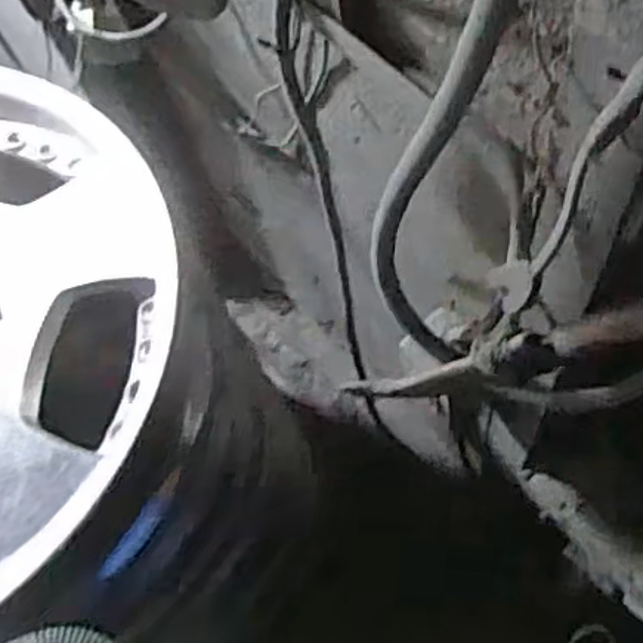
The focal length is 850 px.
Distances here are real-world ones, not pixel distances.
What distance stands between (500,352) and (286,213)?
28.56 inches

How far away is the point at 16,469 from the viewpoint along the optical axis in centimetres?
69.8

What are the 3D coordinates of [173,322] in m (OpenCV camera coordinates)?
(-0.110, -0.004, 0.702)

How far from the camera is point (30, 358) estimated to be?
0.722 m

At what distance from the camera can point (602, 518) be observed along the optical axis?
81.4 centimetres

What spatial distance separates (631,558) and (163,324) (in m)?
0.483

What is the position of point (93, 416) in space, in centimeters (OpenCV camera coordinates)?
(-17.0, 6.7, 72.6)

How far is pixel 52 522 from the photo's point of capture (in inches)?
26.93

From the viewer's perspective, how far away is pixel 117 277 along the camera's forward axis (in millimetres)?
730

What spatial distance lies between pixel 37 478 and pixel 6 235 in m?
0.202

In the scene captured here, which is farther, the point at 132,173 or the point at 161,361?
the point at 132,173

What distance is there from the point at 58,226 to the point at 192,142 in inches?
17.63

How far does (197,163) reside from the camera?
121.8 centimetres

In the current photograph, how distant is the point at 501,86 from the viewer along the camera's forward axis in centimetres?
38.3

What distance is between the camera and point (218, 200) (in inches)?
51.63

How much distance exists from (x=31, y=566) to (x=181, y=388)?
194 mm

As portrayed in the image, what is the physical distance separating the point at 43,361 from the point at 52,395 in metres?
0.028

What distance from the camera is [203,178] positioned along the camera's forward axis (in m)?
1.249

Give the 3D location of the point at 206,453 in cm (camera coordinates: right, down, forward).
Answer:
(-10.3, 12.0, 88.3)
